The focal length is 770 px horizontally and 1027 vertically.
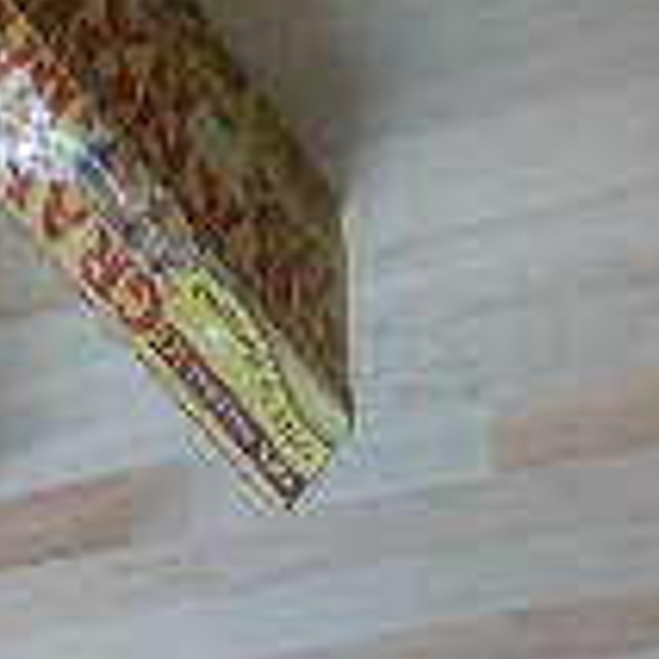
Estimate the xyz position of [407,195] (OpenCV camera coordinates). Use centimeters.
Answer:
(3.5, -4.6, 34.8)

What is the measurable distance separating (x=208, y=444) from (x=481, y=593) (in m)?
0.17

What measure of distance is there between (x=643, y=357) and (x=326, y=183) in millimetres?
170

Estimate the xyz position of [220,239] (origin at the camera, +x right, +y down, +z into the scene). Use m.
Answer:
(-0.036, -0.022, 0.251)

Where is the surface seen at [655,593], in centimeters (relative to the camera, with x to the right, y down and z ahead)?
(18.3, 11.1, 43.6)

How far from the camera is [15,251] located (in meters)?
0.36

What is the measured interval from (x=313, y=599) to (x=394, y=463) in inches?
3.30

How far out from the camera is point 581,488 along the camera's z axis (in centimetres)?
40.9

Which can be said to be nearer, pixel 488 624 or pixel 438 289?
pixel 438 289

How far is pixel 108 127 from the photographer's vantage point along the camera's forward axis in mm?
229

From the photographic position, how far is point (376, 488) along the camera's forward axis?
41.0 cm

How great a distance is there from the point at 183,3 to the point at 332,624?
271mm

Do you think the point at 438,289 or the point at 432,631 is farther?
the point at 432,631

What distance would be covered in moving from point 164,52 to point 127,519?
0.21 m

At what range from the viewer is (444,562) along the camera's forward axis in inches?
16.88

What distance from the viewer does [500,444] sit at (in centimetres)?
39.9

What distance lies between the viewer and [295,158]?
1.093 feet

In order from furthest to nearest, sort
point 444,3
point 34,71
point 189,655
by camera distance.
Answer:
1. point 189,655
2. point 444,3
3. point 34,71

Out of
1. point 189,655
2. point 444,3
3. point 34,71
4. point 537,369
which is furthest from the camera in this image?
point 189,655

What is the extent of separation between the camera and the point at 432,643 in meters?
0.45

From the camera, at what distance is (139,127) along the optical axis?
24.3 cm

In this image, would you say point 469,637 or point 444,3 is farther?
point 469,637

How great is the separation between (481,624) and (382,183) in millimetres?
213
